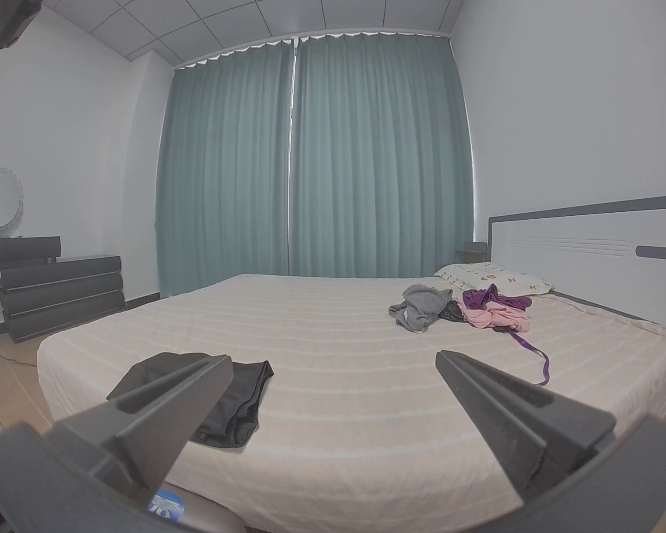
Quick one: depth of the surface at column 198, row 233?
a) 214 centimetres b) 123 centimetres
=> a)
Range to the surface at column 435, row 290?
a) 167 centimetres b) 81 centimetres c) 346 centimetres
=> b)
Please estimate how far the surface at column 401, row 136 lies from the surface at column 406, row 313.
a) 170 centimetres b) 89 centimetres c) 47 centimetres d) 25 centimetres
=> a)
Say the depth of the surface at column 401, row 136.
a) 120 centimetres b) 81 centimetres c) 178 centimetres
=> c)
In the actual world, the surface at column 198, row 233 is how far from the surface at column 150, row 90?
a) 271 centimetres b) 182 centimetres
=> b)
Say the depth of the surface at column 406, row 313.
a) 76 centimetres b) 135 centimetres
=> a)
